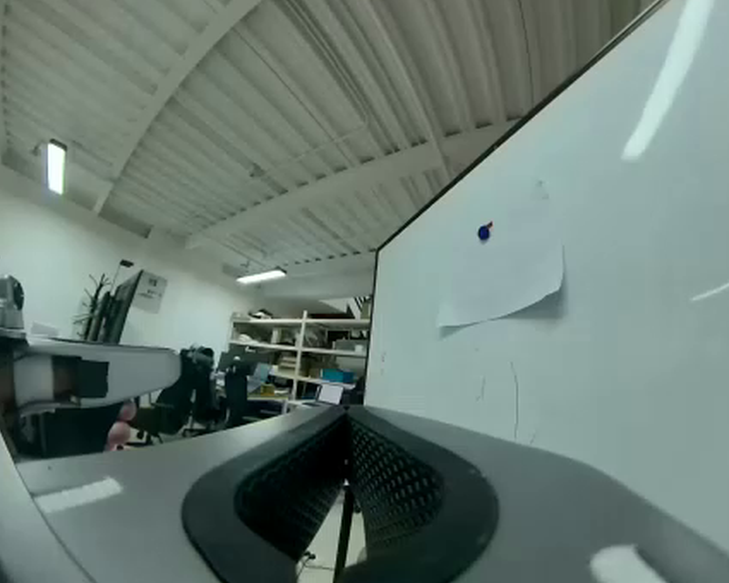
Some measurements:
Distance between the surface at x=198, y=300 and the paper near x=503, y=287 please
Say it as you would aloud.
four hundred eighteen centimetres

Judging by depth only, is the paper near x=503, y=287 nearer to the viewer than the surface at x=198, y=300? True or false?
true

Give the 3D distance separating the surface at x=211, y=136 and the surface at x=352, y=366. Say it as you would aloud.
three hundred thirty-three centimetres

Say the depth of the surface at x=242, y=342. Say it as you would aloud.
three hundred sixty-nine centimetres

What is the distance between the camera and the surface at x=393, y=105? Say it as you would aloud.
one hundred fifty centimetres

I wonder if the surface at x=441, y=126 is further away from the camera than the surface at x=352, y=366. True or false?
false

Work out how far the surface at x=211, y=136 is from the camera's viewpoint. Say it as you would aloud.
one hundred seventy-four centimetres

